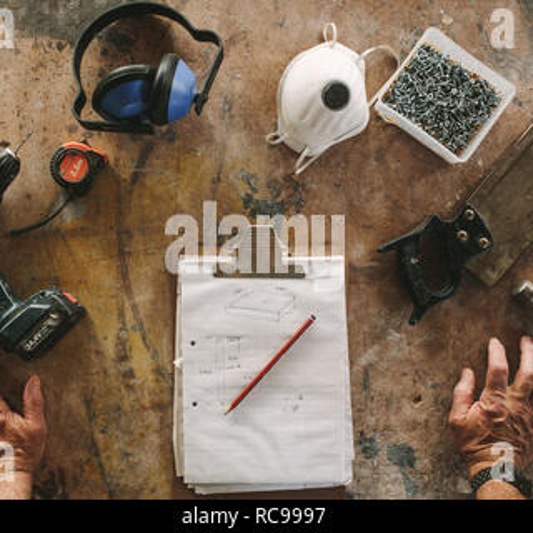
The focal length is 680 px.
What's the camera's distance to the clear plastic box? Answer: approximately 884 mm
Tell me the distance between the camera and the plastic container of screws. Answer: approximately 871 mm
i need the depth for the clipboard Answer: approximately 880 mm
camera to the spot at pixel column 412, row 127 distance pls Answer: approximately 871 mm
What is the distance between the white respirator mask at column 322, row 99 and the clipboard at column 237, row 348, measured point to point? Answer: approximately 332 mm
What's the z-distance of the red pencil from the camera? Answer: approximately 869 mm
